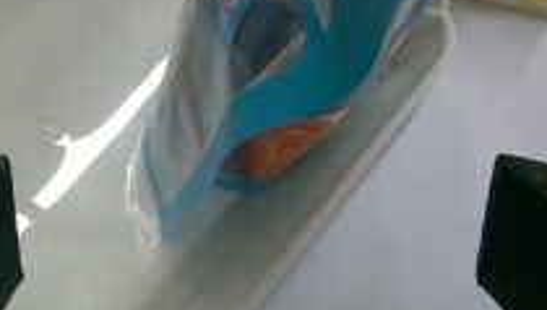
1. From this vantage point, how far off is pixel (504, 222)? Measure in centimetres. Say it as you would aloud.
Nine centimetres.
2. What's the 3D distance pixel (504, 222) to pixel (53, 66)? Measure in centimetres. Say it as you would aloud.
Twenty centimetres.
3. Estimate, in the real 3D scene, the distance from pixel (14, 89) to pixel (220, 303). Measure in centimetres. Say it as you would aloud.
Thirteen centimetres.
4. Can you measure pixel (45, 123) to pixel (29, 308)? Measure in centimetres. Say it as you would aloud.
Eight centimetres.
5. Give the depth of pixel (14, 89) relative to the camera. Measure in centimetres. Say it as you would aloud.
Twenty-three centimetres.
